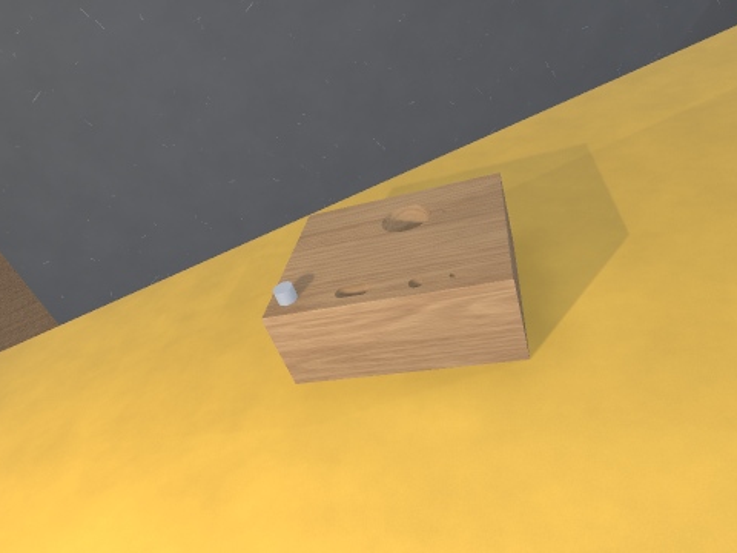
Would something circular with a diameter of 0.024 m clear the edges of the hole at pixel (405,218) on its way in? yes
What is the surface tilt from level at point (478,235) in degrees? 0 deg
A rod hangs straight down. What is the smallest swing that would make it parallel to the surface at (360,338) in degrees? 0 deg
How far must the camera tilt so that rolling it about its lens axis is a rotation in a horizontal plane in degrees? 58 deg
